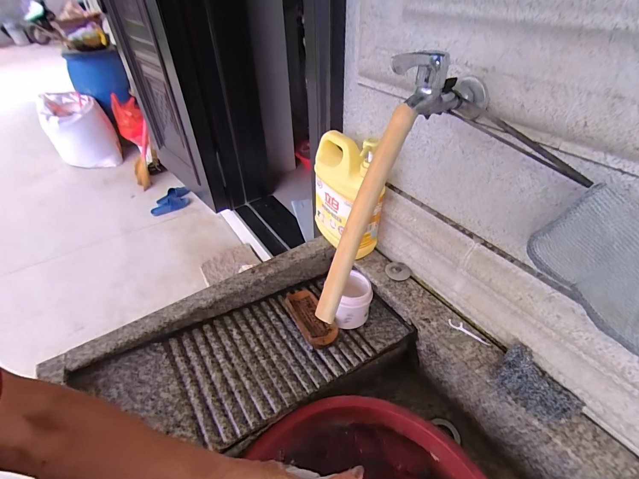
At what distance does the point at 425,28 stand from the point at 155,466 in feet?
1.829

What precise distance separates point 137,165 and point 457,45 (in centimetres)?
261.7

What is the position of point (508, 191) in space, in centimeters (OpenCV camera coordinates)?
(23.7, -6.1, 39.7)

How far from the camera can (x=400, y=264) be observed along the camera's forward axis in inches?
24.12

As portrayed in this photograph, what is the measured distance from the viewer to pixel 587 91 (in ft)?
0.923

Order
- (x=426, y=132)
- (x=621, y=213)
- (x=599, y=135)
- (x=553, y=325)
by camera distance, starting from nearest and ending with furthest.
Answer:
(x=621, y=213) → (x=599, y=135) → (x=553, y=325) → (x=426, y=132)

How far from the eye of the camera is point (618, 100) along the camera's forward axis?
10.51 inches

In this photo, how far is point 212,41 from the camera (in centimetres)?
110.5

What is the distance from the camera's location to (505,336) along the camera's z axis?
0.475 meters

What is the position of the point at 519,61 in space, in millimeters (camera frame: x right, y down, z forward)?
(200, -178, 318)

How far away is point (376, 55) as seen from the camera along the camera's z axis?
0.452 m

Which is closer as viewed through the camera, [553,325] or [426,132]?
[553,325]

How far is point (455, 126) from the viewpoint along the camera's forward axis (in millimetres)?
423

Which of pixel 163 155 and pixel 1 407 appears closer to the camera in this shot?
pixel 1 407

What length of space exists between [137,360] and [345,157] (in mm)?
481

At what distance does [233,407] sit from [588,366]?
484 millimetres

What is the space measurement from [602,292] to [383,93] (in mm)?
387

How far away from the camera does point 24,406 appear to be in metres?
0.276

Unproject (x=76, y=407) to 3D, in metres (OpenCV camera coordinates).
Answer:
(-0.229, 0.159, 0.300)

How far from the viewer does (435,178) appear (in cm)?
48.9

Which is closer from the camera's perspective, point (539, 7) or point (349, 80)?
point (539, 7)

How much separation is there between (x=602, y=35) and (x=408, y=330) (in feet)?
1.706

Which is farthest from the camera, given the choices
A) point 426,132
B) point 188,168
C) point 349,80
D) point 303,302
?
point 188,168
